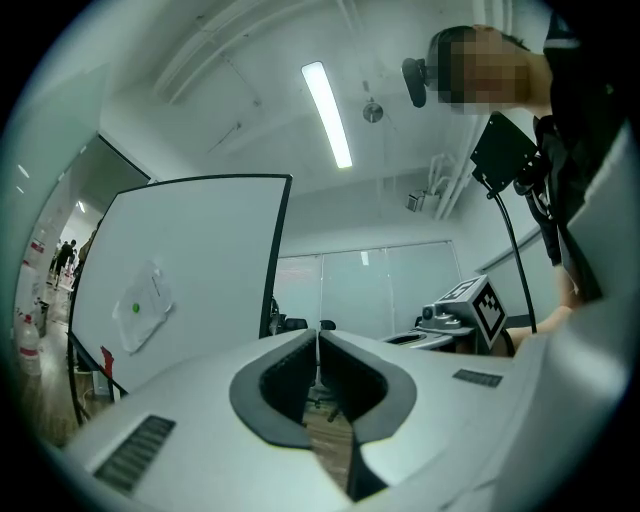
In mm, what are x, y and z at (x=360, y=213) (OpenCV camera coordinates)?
(777, -802, 2770)

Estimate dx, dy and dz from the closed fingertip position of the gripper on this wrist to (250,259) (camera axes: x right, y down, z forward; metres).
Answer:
(-0.195, -0.042, 0.277)

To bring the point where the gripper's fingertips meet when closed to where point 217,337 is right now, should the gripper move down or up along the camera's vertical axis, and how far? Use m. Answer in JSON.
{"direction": "down", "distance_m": 0.149}

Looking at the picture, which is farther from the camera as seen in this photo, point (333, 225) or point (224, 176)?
point (333, 225)

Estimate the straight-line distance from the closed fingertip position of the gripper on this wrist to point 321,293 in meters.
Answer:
2.51

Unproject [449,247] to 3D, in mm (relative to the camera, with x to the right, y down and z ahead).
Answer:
(2158, -132, 2060)

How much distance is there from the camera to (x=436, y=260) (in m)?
2.09

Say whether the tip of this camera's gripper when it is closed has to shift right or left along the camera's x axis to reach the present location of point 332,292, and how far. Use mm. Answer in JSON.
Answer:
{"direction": "right", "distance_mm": 206}

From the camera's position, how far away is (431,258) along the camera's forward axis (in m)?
2.13

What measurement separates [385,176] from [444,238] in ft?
5.09

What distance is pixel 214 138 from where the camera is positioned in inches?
69.31

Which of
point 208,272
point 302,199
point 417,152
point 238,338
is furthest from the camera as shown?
point 302,199

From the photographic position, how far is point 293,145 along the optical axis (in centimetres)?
208.7

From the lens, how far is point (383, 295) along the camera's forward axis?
2211 mm

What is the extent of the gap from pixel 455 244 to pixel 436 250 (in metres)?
0.38

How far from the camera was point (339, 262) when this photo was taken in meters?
2.62

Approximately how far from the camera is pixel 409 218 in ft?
8.01

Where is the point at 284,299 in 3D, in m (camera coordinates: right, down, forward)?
(-0.659, 0.827, 2.723)

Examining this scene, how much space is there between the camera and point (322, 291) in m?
2.55

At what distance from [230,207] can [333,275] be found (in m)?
2.26

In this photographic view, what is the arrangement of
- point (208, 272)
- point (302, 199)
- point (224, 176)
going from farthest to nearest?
point (302, 199) > point (224, 176) > point (208, 272)

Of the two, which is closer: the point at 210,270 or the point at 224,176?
the point at 210,270

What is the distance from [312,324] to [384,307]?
1197 mm

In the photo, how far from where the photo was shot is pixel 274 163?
2.40 m

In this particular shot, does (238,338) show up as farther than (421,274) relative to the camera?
No

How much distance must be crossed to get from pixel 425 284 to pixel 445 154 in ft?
6.21

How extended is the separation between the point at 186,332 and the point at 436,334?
53.1 centimetres
